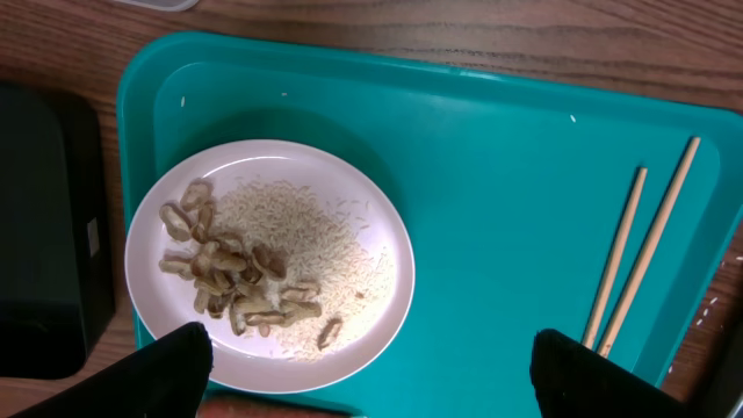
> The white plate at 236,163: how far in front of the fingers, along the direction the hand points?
About 15.3 cm.
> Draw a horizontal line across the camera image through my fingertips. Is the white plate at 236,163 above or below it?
Above.
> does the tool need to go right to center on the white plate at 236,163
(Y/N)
N
